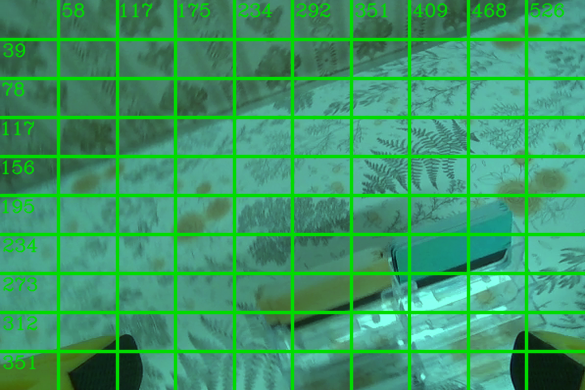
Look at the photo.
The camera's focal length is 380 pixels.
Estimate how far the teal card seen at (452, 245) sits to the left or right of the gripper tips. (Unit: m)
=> right by 0.094 m
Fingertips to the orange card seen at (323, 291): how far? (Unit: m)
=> 0.171 m
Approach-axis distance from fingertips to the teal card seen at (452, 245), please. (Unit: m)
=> 0.163 m
